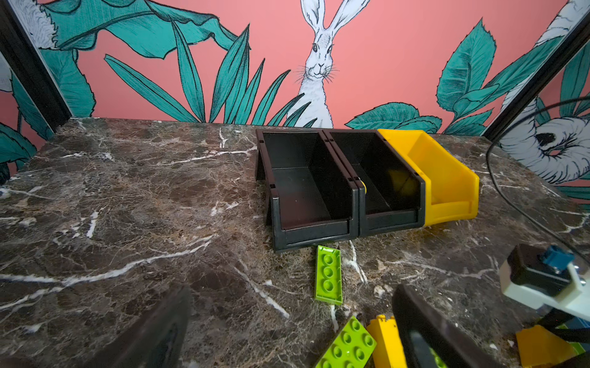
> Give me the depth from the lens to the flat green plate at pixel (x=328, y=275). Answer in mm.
265mm.
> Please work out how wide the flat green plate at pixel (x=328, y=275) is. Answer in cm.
3.3cm.
